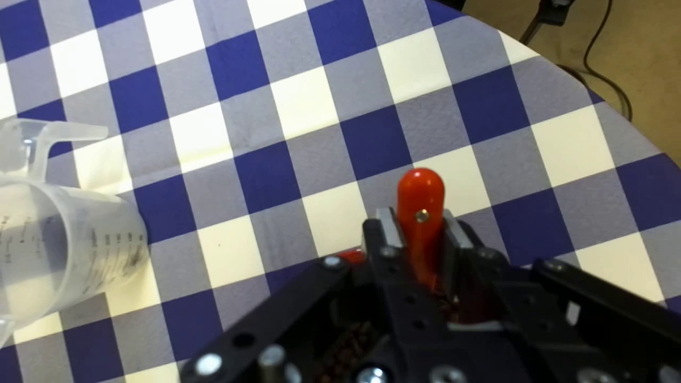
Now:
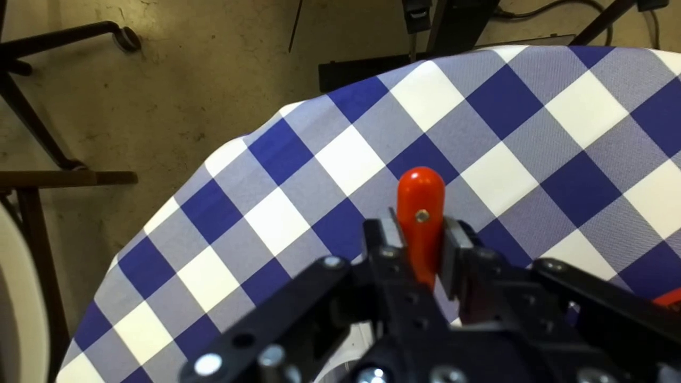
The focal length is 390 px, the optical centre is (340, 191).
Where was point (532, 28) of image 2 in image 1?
hidden
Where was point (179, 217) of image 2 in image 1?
out of view
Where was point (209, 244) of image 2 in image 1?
[5, 62]
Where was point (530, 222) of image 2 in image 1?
[316, 157]
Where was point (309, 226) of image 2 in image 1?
[107, 80]
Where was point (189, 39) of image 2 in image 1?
out of view
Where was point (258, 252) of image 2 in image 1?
[47, 87]
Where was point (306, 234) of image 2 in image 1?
[100, 87]
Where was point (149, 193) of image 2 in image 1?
hidden
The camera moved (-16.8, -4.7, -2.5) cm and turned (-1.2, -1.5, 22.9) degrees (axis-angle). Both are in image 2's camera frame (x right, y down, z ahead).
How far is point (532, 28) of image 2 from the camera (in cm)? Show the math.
In image 1: hidden, so can't triangulate
Depth ≈ 100.2 cm
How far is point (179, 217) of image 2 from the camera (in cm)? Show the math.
In image 1: out of view, so can't triangulate
Depth ≈ 35.2 cm
